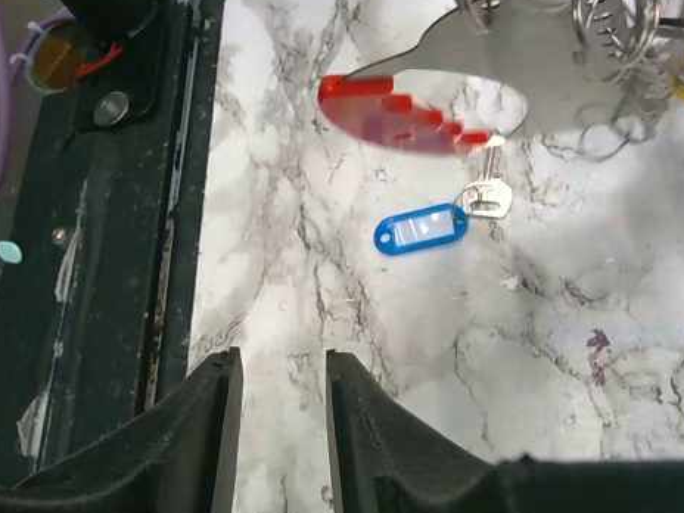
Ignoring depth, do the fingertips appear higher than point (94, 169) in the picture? no
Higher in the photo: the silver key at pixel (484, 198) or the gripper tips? the silver key at pixel (484, 198)
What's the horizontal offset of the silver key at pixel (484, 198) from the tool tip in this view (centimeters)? right 10.0 cm
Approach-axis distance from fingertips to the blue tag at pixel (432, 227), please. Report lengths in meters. 0.138 m
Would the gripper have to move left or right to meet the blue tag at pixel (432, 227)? right
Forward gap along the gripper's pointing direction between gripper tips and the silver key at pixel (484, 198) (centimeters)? 14.7 cm
